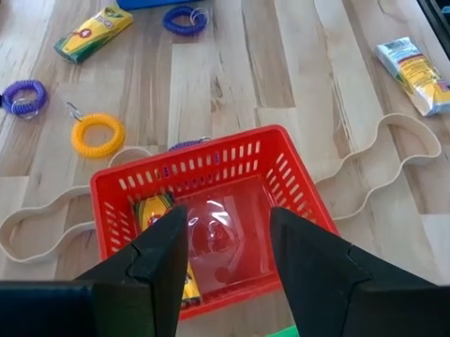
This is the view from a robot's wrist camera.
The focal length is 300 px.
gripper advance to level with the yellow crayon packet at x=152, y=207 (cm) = 12.3
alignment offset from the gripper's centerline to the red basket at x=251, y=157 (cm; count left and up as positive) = -3.2, -2.2
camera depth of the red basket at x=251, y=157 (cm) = 25.7
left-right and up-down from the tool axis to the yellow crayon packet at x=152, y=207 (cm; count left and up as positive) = 5.0, -5.6
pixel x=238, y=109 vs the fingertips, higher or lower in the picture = higher
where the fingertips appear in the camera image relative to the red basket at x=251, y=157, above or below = below
